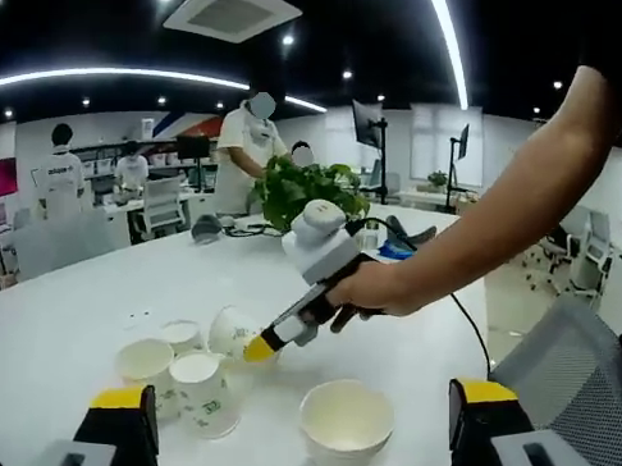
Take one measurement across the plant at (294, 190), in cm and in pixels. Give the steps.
Actual size ≈ 32.8 cm
Edges: (258, 198), (359, 178)
Size in the image = √((359 - 258)² + (198 - 178)²) = 103 px
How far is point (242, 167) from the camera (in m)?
1.410
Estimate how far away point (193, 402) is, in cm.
22.7
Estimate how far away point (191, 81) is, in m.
4.035
